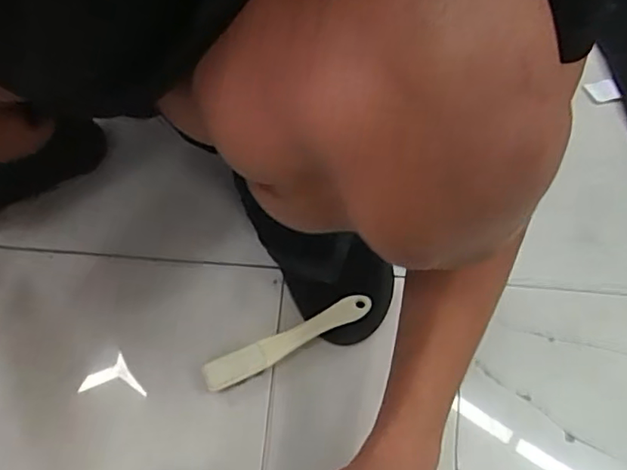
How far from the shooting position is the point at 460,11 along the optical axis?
186mm

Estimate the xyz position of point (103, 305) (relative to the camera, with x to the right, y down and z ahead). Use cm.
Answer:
(-21.1, 7.1, 58.8)

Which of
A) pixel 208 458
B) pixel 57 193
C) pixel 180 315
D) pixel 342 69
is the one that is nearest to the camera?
pixel 342 69

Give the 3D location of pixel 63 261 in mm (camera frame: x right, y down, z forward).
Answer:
(-259, 27, 609)

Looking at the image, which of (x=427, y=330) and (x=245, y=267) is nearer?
(x=427, y=330)

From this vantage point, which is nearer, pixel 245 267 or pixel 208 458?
pixel 208 458

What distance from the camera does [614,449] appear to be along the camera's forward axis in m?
0.509

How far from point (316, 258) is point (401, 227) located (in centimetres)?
35.5

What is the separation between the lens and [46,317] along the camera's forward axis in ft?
1.894

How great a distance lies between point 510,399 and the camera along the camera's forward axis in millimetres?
537

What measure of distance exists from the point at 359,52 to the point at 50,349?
48.7 cm

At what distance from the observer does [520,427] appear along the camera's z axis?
0.527m

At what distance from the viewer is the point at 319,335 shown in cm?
55.3

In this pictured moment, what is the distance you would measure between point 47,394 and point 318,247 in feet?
0.937

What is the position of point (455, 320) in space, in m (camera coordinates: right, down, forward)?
(0.099, 0.060, 0.406)

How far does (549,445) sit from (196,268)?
1.250 feet

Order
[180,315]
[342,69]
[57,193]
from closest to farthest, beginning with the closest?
[342,69] < [180,315] < [57,193]

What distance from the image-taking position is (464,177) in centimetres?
19.4

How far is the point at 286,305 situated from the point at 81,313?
0.204m

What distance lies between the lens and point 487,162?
0.194 metres

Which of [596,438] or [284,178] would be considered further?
[596,438]

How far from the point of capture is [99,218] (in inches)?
24.99

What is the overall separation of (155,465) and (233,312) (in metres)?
0.159
